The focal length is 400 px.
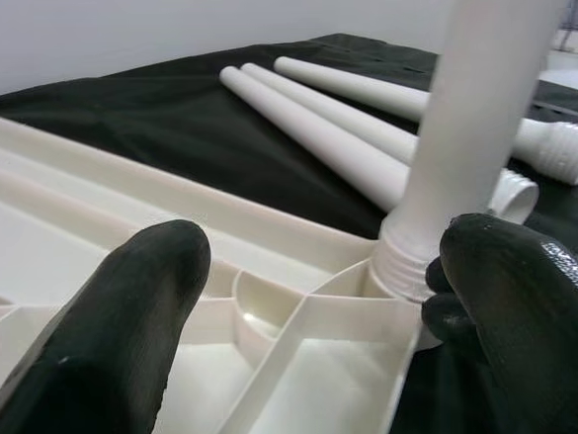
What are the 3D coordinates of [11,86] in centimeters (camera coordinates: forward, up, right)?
(43.0, 14.0, -29.9)

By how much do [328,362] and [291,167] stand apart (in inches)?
8.15

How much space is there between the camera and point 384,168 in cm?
28.0

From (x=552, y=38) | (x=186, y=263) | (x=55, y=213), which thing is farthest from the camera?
(x=55, y=213)

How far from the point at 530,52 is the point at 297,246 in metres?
0.140

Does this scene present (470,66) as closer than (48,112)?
Yes

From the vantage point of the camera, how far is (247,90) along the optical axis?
0.467 metres

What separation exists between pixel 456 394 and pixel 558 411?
0.118m

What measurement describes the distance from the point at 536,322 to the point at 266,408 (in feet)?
0.371

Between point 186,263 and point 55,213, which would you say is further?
point 55,213

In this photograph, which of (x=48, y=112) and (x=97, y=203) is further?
(x=48, y=112)

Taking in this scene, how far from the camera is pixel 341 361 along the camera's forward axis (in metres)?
0.171

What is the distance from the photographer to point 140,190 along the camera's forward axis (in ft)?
0.852

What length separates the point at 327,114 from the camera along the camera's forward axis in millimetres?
390

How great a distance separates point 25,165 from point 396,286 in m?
0.284

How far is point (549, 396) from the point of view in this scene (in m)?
0.066

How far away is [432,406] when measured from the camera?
166mm

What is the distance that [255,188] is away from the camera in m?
0.319

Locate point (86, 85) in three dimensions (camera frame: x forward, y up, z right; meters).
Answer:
(0.482, 0.158, -0.244)

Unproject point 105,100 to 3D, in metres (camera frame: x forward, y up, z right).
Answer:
(0.467, 0.136, -0.214)

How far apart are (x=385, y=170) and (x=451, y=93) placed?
0.137 meters

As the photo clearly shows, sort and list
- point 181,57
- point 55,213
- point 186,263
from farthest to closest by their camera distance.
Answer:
point 181,57, point 55,213, point 186,263

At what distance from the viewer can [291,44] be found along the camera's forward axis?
0.732 metres
